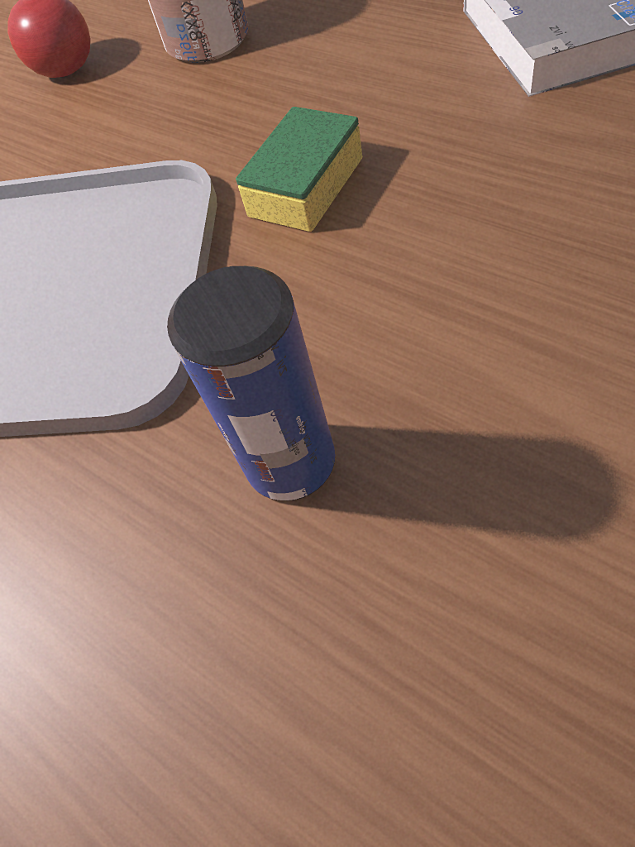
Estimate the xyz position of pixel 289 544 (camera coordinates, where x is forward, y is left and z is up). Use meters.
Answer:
(0.346, 0.015, -0.065)

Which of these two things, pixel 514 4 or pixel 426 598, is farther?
pixel 514 4

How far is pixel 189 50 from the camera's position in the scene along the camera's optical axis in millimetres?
603

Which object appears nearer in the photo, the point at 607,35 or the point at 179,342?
the point at 179,342

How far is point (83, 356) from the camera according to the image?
438mm

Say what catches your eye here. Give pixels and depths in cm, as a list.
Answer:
- sponge (301, 168): 45.4 cm

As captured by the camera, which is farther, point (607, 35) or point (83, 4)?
point (83, 4)

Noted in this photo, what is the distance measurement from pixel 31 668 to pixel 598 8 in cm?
61.1

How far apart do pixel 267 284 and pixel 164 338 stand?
0.19m

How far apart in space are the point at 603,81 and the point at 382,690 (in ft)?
1.59

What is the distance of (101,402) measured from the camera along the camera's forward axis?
0.41 meters

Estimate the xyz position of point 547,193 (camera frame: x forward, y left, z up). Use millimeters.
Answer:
(453, -162, 161)

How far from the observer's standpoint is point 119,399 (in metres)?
0.41

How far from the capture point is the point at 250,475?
34.1 centimetres

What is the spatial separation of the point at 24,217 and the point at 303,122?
0.24m

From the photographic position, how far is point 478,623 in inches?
12.19

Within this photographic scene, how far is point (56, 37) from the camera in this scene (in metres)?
0.60

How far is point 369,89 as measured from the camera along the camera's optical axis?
552 millimetres
